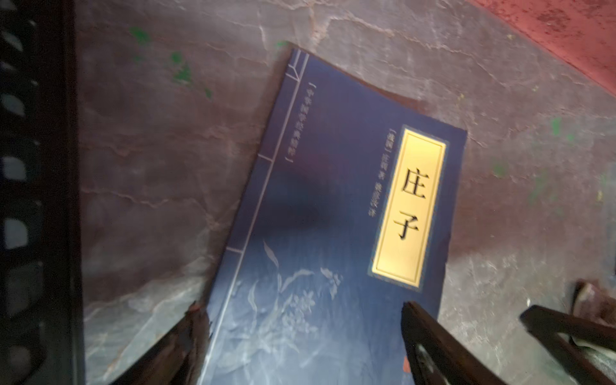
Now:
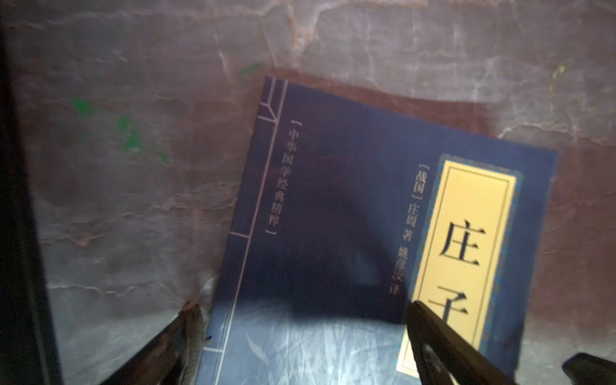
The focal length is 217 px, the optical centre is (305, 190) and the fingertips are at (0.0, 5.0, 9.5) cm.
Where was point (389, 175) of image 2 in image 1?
[372, 136]
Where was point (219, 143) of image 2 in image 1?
[253, 93]
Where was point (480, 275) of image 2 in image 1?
[425, 205]
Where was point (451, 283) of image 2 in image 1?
[408, 209]
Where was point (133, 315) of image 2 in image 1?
[164, 226]
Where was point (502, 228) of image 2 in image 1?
[438, 175]
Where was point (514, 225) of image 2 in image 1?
[445, 173]
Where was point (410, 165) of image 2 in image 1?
[384, 128]
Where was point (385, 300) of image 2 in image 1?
[365, 220]
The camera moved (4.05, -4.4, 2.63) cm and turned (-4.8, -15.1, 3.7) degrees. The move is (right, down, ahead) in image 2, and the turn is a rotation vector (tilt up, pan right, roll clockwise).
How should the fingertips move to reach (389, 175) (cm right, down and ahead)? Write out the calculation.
Match in image 1: (372, 136)
Lens distortion: small
Without the rotation = (372, 136) rotated by (4.8, 15.1, -3.7) degrees = (440, 101)
Parallax in y = 101 - 175 = -74 px
Pixels from centre = 101 - 190 = -89 px
Depth = (focal length * move down - pixels from centre * move ahead) / parallax = (217 * (-4.4) - (-89) * 2.63) / (-74) = (-954.8 - (-234.07)) / (-74) = -720.73 / (-74) = 9.7 cm
Right of the camera = (x - centre x) * depth / focal length = (389 - 305) * 9.7 / 217 = 3.8 cm
Down from the camera = (y - centre y) * depth / focal length = (175 - 190) * 9.7 / 217 = -0.7 cm
Offset = (right, down, depth) - fingertips = (3.8, -0.7, 9.7) - (0.0, 5.0, 9.5) = (3.8, -5.7, 0.2) cm
Between the fingers? no
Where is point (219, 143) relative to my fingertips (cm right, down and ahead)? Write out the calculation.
Match in image 1: (253, 93)
Lens distortion: small
Without the rotation = (253, 93) rotated by (4.8, 15.1, -3.7) degrees = (303, 76)
Parallax in x = 303 - 219 = 84 px
Pixels from centre = 303 - 305 = -2 px
Depth = (focal length * move right - pixels from centre * move ahead) / parallax = (217 * 4.05 - (-2) * 2.63) / 84 = (878.85 - (-5.26)) / 84 = 884.11 / 84 = 10.5 cm
Right of the camera: about -4.2 cm
Down from the camera: about -2.1 cm
Offset = (right, down, depth) - fingertips = (-4.2, -2.1, 10.5) - (0.0, 5.0, 9.5) = (-4.2, -7.1, 1.0) cm
Between the fingers? no
